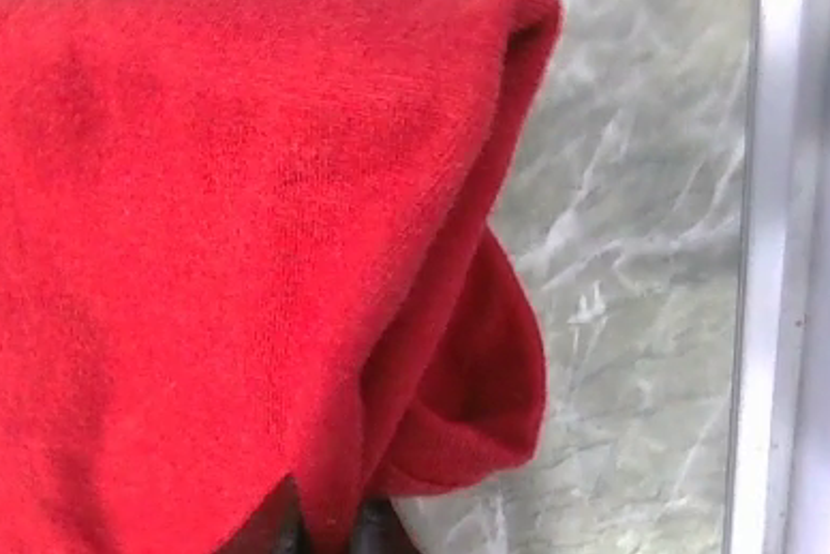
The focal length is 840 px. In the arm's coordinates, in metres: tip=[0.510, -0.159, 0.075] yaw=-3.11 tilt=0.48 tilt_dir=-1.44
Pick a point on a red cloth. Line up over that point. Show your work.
Red cloth: at (41, 264)
Going straight down, the gripper lands at: (331, 491)
Error right in the image ≈ -0.059 m
Error up in the image ≈ 0.034 m
Image right, in the arm's axes = (cos(yaw), sin(yaw)) = (cos(-3.11), sin(-3.11)) = (-1.000, -0.032)
Image up, in the arm's axes = (-sin(yaw), cos(yaw)) = (0.032, -1.000)
Move = error right × image right + error up × image up = -0.059 × (-1.000, -0.032) + 0.034 × (0.032, -1.000) = (0.060, -0.032) m
Goal = tip + move = (0.510, -0.159) + (0.060, -0.032) = (0.570, -0.191) m
Length of the move = √(0.060² + (-0.032)²) = 0.068 m
Lined up before moving (within 0.02 m)? 0.068 ≥ 0.02, so no
